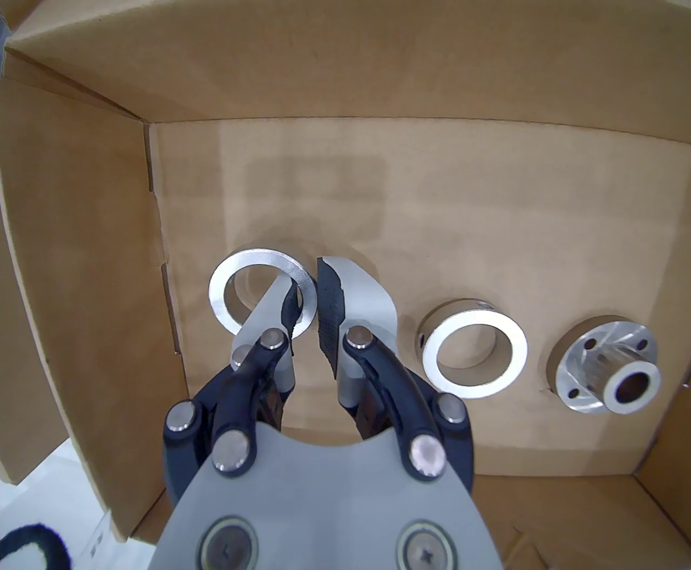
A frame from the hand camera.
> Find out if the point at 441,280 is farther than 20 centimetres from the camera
no
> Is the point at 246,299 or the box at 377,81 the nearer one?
box at 377,81
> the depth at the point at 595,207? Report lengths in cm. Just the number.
11.2
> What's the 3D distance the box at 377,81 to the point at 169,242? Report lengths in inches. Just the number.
5.1
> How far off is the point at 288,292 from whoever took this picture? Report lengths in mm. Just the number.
115
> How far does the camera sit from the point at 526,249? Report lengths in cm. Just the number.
12.1
